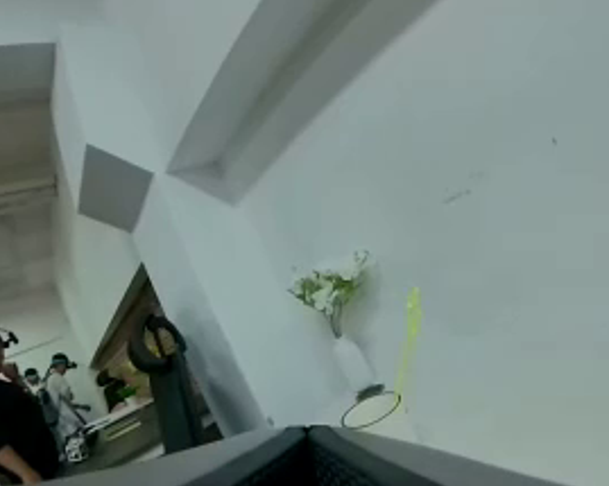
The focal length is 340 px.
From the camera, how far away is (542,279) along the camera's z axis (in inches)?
17.92

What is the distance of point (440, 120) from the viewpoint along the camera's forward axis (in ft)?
1.696

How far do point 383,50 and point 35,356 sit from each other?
606.4cm

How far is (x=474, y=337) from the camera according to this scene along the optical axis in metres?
0.554

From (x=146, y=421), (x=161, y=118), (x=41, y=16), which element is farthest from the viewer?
(x=146, y=421)

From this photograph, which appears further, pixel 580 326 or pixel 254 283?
pixel 254 283

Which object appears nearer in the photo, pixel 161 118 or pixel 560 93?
pixel 560 93

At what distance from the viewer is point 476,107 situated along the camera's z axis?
0.470m

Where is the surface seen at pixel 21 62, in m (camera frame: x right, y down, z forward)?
(-0.987, -0.648, 0.922)

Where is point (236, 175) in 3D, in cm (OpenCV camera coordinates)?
(-18.9, -19.0, 93.5)

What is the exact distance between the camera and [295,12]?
1.867 feet

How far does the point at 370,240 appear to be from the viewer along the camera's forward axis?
672 mm

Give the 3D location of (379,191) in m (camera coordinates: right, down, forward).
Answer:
(0.140, -0.099, 0.630)

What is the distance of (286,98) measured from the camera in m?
0.734

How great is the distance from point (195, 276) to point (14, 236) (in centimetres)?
397.9

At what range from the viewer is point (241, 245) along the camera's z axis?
939mm

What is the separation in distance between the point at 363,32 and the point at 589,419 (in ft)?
2.535

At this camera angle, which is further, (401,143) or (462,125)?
(401,143)

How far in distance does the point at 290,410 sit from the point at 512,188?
2.355ft

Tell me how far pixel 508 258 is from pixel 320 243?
401mm

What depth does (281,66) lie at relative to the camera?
71.5 cm

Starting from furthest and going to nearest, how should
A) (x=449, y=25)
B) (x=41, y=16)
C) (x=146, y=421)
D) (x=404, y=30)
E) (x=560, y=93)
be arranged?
(x=146, y=421)
(x=41, y=16)
(x=404, y=30)
(x=449, y=25)
(x=560, y=93)

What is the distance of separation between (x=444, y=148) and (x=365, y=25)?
0.267 metres
